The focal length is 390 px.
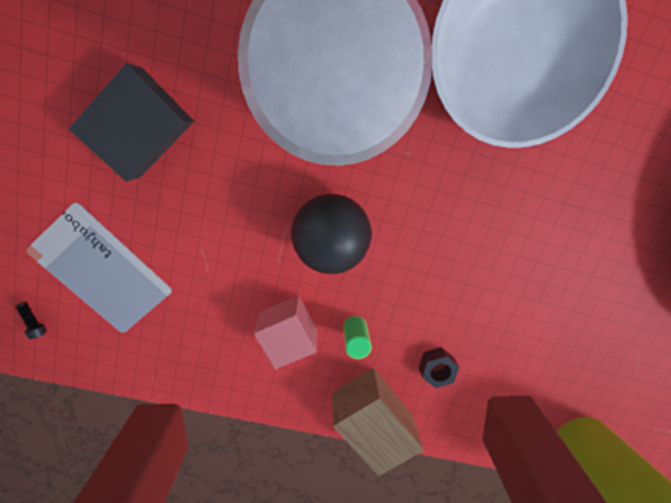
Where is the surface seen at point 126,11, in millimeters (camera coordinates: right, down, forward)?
(-121, -139, 228)

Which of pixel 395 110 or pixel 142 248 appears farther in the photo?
pixel 142 248

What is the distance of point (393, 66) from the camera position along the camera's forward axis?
0.429ft

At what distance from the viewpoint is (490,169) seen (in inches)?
10.43

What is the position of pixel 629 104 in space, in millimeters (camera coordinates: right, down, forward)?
(190, -95, 254)

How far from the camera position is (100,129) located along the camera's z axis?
0.228 m

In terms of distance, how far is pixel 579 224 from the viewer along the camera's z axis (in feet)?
0.918

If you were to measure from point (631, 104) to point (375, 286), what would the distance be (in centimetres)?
20.5

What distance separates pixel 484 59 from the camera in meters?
0.239

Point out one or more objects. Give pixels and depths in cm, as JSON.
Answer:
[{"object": "bowl", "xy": [526, 64], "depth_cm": 24.1}, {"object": "block", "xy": [131, 122], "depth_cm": 22.8}, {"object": "ball", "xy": [330, 233], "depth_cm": 22.4}, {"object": "nut", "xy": [442, 373], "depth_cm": 31.0}, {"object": "cube", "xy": [286, 332], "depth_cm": 26.4}, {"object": "cylinder", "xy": [357, 337], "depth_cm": 26.8}]

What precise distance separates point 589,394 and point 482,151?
0.749ft

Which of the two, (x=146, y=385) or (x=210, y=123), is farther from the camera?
(x=146, y=385)

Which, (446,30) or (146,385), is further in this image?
(146,385)

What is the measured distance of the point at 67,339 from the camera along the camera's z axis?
0.969 ft

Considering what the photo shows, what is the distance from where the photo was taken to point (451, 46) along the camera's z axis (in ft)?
0.758

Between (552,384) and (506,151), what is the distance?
19.8 centimetres

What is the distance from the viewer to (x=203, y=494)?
4.257ft
